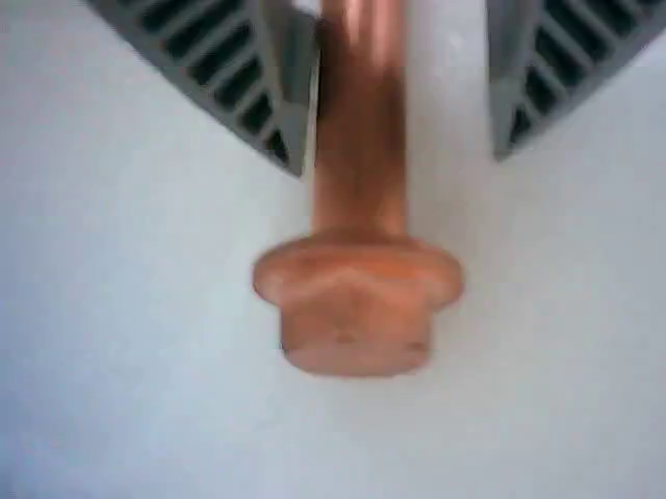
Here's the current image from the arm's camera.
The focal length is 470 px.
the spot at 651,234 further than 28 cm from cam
no
